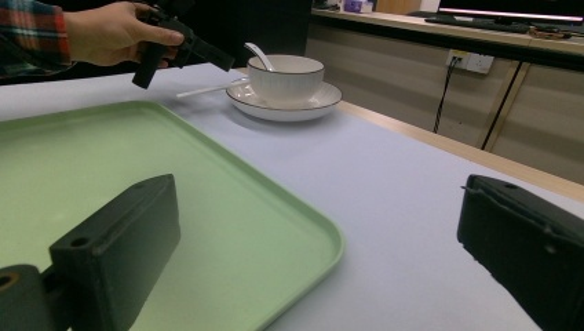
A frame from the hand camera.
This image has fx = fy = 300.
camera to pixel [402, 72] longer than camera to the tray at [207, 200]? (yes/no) Yes
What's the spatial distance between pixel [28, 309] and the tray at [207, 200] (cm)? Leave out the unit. 21.6
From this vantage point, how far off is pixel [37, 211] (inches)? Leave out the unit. 9.4
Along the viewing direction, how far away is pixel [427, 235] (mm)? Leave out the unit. 251
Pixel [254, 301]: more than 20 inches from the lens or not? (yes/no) No
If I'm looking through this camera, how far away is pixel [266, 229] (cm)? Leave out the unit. 23.9
